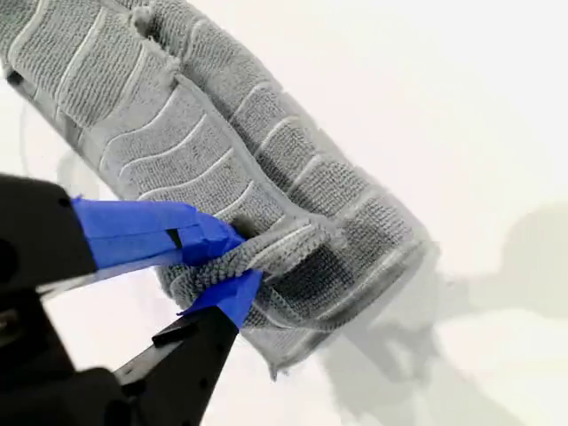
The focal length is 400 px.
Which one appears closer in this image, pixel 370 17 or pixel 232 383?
pixel 370 17

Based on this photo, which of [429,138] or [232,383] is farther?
[232,383]

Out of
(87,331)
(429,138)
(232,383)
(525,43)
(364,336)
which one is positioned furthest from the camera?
(87,331)

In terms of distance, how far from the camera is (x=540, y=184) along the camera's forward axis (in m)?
0.159

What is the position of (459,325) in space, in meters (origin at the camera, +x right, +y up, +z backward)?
(0.080, -0.053, -0.188)

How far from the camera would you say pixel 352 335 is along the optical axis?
0.712 ft

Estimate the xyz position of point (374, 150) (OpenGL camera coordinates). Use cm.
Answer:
(4.1, 2.9, -18.7)

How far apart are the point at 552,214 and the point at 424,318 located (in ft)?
0.239

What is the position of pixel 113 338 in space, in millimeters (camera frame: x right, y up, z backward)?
(-140, -102, -325)

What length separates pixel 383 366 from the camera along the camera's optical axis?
212mm

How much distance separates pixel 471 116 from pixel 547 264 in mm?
68

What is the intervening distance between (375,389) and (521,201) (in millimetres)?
123

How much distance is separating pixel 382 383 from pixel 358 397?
0.73 inches

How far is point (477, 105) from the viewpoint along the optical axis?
0.162 m

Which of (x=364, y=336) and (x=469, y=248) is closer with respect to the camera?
(x=469, y=248)

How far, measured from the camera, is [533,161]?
158 mm

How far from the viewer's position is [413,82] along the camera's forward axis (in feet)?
0.562

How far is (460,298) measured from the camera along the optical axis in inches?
7.27

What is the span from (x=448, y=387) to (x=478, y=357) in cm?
2.3

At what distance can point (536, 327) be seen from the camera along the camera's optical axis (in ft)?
0.565

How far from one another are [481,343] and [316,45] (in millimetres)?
157

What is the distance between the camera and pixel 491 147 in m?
0.164

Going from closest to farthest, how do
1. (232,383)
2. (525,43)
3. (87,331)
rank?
(525,43) < (232,383) < (87,331)
